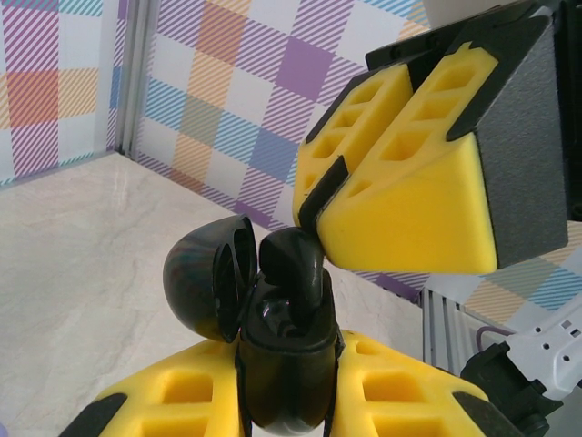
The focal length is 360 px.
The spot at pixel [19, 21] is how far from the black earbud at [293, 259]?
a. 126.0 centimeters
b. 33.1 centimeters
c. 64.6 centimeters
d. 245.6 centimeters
c
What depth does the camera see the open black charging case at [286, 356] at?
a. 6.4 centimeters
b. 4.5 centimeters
a
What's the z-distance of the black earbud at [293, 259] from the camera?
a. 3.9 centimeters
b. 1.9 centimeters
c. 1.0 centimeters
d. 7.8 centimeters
d
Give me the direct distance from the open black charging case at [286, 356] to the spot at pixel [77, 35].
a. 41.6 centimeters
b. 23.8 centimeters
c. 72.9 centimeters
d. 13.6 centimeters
c
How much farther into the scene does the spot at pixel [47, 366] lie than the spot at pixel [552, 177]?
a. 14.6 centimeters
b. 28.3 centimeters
b
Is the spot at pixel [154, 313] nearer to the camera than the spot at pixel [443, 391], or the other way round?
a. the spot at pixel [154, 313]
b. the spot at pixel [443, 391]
b
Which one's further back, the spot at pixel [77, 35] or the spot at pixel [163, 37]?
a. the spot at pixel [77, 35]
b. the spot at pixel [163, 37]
b
